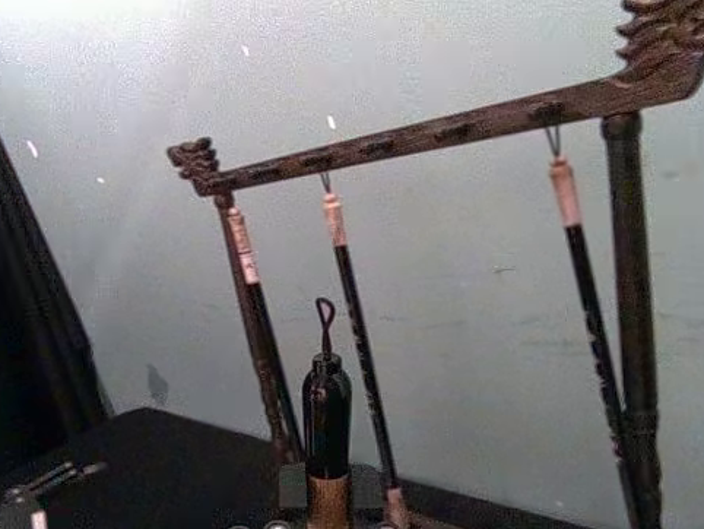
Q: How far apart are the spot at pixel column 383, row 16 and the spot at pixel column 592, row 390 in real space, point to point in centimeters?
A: About 32.1 centimetres.
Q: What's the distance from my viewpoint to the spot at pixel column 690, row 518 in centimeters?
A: About 42.1 centimetres.
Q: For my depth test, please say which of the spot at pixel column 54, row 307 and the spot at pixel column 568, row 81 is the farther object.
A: The spot at pixel column 54, row 307.
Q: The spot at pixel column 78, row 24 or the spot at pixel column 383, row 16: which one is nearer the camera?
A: The spot at pixel column 383, row 16.
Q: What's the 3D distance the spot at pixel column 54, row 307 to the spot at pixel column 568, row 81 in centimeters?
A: About 89.4 centimetres.
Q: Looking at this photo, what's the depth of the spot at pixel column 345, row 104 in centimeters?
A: About 49.4 centimetres.
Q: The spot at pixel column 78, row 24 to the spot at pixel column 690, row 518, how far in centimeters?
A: About 79.8 centimetres.
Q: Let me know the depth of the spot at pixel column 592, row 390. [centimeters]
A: About 43.9 centimetres.
